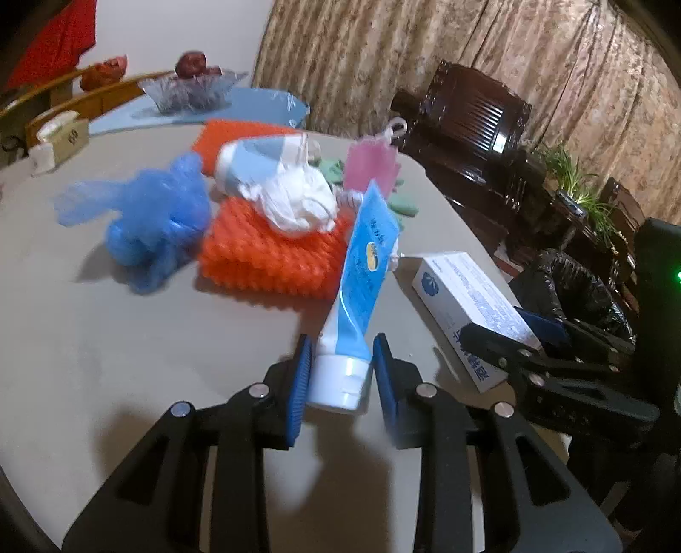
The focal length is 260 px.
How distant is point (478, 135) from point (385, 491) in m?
1.877

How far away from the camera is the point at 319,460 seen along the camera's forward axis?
0.103 meters

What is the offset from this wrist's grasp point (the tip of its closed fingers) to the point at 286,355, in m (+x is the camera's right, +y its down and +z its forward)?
(-0.031, 0.007, 0.007)

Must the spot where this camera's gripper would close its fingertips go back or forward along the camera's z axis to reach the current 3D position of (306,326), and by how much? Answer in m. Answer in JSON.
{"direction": "forward", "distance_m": 0.023}

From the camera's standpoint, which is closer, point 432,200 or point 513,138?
point 432,200

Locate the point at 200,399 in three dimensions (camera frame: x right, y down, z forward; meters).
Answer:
(-0.071, 0.060, 0.106)

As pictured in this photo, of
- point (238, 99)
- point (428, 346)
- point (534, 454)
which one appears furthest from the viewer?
point (238, 99)

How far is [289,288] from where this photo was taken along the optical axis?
0.485 feet

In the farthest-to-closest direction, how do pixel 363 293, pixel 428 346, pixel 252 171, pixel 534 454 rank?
pixel 252 171 → pixel 428 346 → pixel 363 293 → pixel 534 454

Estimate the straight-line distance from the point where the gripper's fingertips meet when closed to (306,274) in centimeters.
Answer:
4.3

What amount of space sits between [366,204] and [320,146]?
301 mm

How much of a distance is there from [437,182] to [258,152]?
115.2 cm

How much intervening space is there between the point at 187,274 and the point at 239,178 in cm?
9.3

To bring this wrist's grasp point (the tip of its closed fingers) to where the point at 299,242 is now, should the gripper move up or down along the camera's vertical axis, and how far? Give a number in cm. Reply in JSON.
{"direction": "up", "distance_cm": 5.6}

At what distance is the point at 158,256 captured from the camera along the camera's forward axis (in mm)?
130

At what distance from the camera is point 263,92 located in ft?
2.222

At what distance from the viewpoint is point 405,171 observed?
400mm

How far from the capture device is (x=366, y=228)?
0.130m

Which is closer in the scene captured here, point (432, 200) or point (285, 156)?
point (285, 156)

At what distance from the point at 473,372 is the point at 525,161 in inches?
48.63

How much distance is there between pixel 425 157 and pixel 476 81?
2.975 feet

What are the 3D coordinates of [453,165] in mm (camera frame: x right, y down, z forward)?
(558, -576, 1152)

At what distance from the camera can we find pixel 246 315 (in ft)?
0.484

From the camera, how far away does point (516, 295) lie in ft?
0.858

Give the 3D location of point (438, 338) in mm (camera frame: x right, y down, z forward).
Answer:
(68, 42, 174)

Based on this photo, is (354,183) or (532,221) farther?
(532,221)

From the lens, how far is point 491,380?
0.140 m
